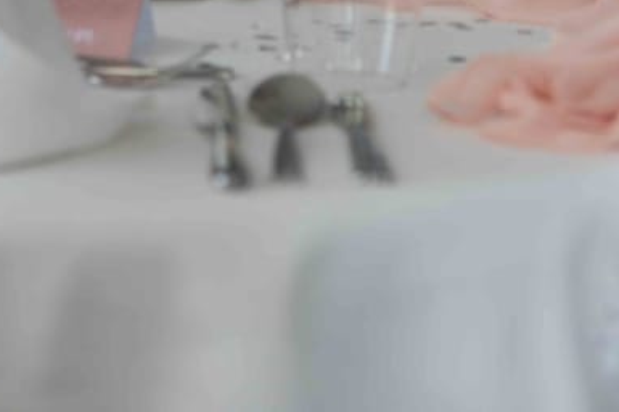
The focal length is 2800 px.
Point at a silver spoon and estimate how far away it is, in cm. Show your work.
Location: (286, 118)
Endpoints: (286, 74), (288, 181)
Size in pixels = sqrt((288 - 286)^2 + (181 - 74)^2) = 107 px
True size: about 5.3 cm
Distance from the camera = focal length * true size / size in pixels = 2800 * 5.3 / 107 = 138.7 cm
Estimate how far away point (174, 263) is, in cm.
126.2
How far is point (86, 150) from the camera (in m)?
1.35
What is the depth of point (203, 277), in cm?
126.4
